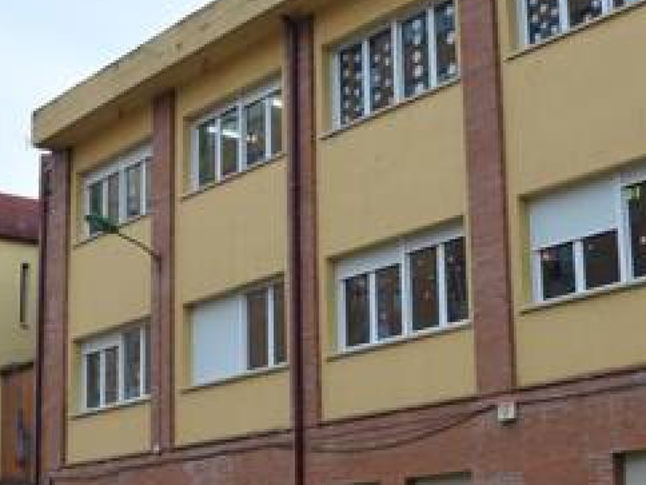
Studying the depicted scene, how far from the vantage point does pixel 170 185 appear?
976 inches

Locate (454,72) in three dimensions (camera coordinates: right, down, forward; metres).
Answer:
(1.79, -2.31, 19.18)

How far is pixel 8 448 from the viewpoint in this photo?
3554cm

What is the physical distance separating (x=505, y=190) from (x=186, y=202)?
8.11 metres

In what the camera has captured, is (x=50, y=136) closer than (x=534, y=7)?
No

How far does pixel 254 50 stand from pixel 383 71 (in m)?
3.39

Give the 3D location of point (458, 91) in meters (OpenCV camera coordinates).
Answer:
(1.81, -2.02, 18.85)

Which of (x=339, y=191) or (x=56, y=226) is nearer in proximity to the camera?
(x=339, y=191)

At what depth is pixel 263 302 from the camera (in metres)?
22.3

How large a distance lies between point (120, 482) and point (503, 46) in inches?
441

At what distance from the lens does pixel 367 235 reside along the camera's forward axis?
20.1 metres

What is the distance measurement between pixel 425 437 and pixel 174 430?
6617 mm

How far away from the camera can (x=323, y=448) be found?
2021 centimetres

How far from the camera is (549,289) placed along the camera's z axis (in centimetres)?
1722

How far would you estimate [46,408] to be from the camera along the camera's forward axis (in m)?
27.5

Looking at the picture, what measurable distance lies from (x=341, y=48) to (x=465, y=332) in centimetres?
563

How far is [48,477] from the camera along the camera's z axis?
27.1 m

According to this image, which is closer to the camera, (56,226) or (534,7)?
(534,7)

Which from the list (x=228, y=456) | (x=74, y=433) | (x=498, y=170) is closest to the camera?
(x=498, y=170)

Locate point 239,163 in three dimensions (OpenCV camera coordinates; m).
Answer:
(-1.38, -1.30, 23.47)

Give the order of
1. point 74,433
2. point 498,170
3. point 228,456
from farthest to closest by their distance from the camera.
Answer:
point 74,433
point 228,456
point 498,170

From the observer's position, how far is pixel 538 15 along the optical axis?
1806cm

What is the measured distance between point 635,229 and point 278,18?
8123mm
